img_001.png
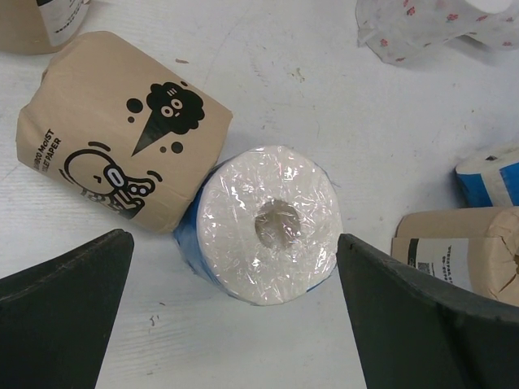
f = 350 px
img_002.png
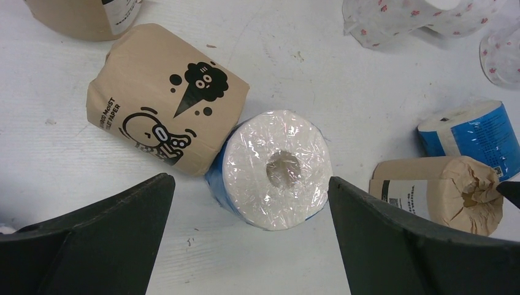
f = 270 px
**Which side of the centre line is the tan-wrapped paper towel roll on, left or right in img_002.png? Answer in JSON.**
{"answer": "right"}

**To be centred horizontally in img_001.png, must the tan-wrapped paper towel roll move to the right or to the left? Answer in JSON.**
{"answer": "left"}

